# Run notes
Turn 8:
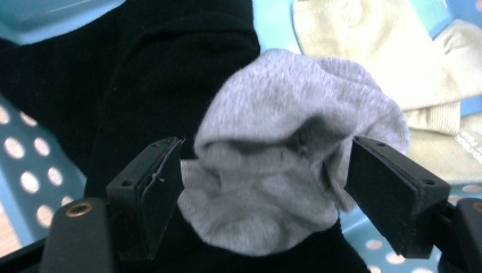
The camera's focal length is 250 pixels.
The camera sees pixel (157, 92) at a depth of 12.8 cm.
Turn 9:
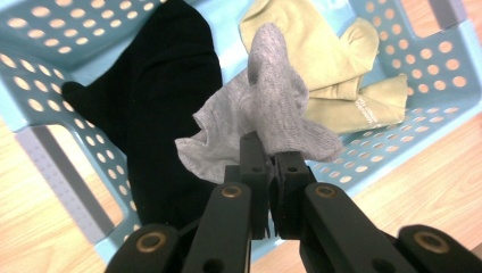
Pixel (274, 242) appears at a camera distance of 16.4 cm.
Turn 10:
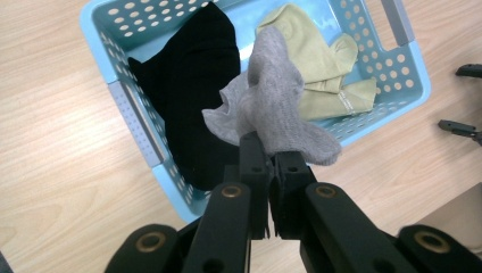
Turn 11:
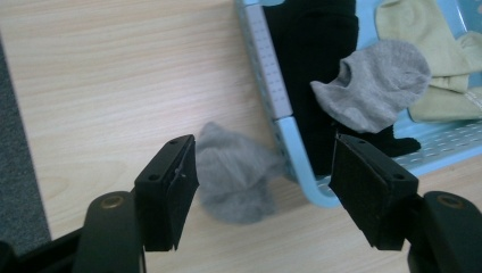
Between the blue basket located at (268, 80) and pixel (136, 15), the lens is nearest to the blue basket located at (268, 80).
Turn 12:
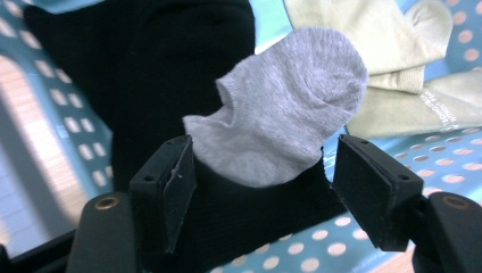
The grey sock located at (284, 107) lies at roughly 16.6 cm from the camera.
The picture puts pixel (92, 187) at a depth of 11.6 cm.
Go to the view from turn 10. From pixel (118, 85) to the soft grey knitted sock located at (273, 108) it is 16.1 cm.
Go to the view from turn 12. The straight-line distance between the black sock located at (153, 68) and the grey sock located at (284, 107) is 8.7 cm.
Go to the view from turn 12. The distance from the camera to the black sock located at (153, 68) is 14.9 cm.
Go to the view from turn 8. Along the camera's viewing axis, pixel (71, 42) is 10.8 cm out.
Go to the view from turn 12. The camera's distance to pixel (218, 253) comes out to 14.3 cm.
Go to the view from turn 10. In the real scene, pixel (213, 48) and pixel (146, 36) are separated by 7.8 cm, point to point.
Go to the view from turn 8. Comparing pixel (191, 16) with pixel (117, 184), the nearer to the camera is pixel (117, 184).
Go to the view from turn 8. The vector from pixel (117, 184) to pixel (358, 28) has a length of 16.7 cm.
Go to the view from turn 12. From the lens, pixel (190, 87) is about 15.6 cm away.
